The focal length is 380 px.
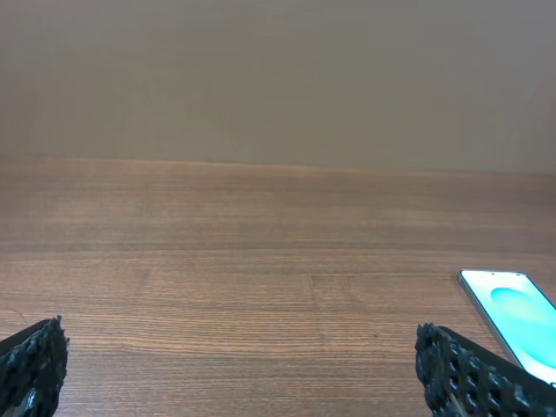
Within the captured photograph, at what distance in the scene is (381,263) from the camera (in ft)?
1.372

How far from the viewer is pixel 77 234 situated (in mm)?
417

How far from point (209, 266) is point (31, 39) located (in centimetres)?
43.1

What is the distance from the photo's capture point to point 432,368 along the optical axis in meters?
0.096

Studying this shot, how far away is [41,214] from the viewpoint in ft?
1.467

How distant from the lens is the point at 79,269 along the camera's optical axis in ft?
1.201

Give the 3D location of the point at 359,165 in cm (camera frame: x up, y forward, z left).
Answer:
(7.4, 65.0, -13.7)

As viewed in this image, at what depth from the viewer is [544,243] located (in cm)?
48.3

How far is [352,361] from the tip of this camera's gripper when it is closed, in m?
0.234

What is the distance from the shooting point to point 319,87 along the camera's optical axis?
22.75 inches

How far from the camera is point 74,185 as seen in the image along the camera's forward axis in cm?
51.6

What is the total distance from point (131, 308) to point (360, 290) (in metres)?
0.218

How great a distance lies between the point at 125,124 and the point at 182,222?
0.764 ft

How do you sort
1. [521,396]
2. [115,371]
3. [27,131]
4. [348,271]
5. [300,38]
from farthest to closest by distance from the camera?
[27,131] → [300,38] → [348,271] → [115,371] → [521,396]

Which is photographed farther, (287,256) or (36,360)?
(287,256)

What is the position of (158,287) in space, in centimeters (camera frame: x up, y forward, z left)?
(-7.6, 35.3, 11.6)

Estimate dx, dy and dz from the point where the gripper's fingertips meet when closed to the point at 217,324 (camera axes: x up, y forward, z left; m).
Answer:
(-0.067, 0.227, 0.045)

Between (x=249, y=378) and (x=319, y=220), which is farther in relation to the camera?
(x=319, y=220)

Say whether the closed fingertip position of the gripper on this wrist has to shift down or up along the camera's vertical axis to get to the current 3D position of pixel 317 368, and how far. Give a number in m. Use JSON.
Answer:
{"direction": "down", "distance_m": 0.090}

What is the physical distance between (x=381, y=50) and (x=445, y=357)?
1.801 ft

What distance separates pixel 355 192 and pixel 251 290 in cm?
26.4

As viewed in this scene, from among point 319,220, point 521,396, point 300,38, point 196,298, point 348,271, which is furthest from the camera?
point 300,38

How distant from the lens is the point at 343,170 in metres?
0.629

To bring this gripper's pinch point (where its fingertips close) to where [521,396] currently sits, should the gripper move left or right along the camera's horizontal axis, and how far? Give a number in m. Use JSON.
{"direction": "right", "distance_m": 0.050}

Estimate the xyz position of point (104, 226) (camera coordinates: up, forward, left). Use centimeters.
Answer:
(-2.2, 43.6, 20.8)

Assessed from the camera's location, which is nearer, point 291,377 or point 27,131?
point 291,377
